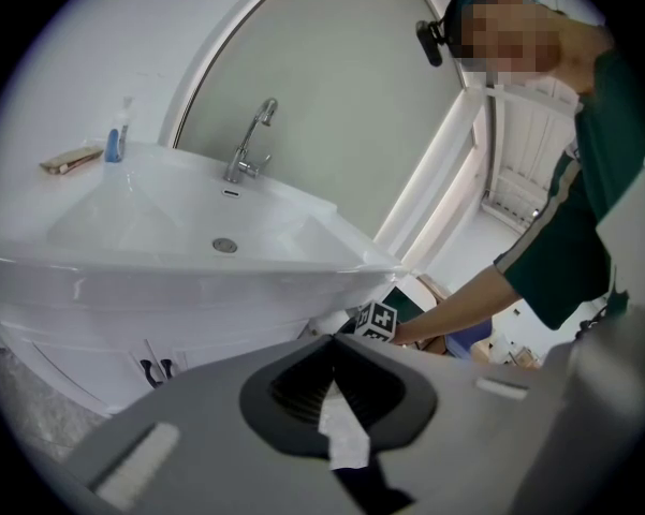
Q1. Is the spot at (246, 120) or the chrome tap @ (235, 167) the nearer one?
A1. chrome tap @ (235, 167)

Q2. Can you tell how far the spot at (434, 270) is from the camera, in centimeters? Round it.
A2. 336

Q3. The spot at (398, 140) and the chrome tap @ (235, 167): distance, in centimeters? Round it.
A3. 108

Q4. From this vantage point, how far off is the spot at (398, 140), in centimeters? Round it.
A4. 91

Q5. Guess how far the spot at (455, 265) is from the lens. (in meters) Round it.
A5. 3.19

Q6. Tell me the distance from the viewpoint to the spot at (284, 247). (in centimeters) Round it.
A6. 55

